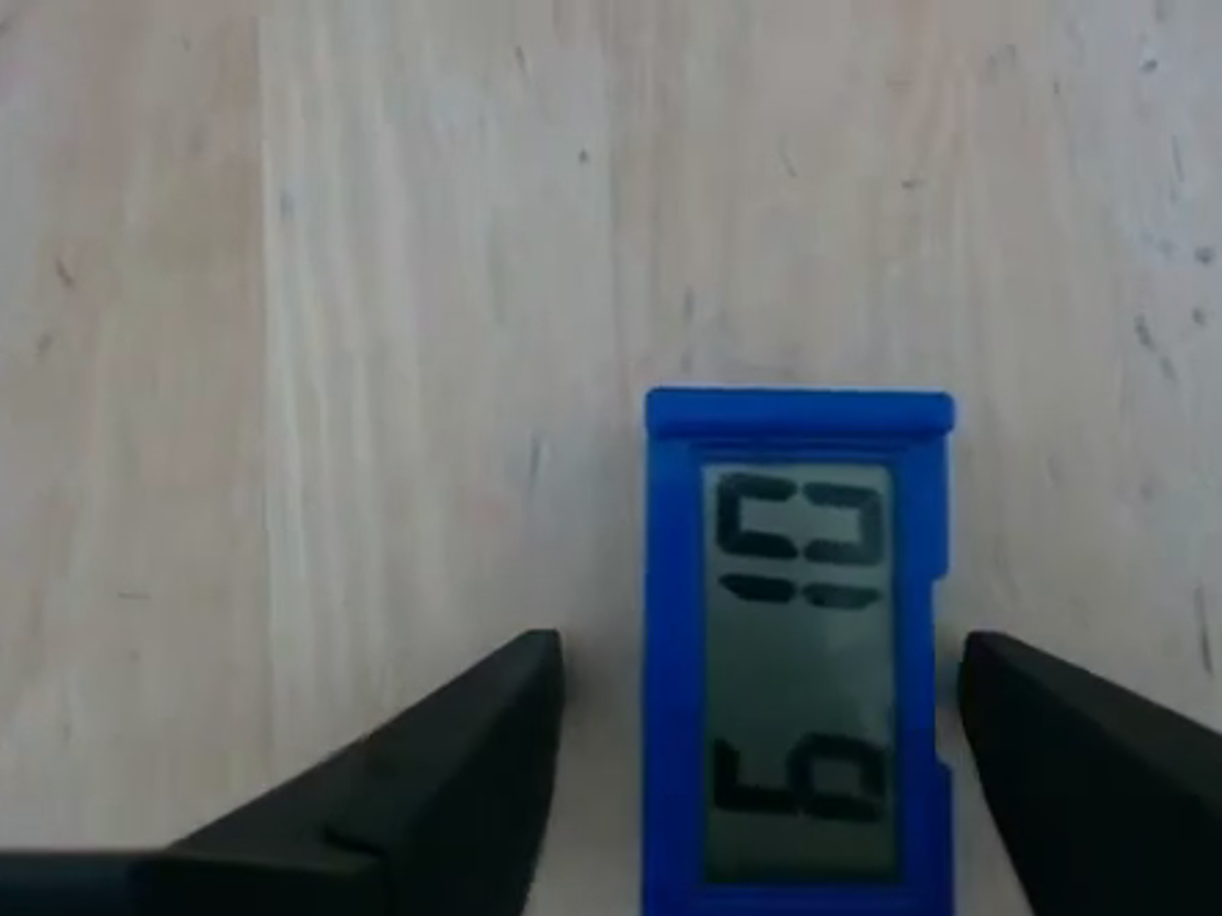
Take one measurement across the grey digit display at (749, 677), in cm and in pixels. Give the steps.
Real span ≈ 3.1 cm
Endpoints: (644, 677), (933, 677)
Span in the image = 933 − 644 = 289 px
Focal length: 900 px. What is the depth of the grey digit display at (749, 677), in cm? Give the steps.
Depth = focal length × real span / span in the image = 900 × 3.1 / 289 = 9.7 cm
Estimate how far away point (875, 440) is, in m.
0.097
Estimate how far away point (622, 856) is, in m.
0.111
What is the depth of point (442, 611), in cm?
11.5
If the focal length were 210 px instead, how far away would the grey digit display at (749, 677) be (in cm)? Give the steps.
Depth = focal length × real span / span in the image = 210 × 3.1 / 289 = 2.3 cm
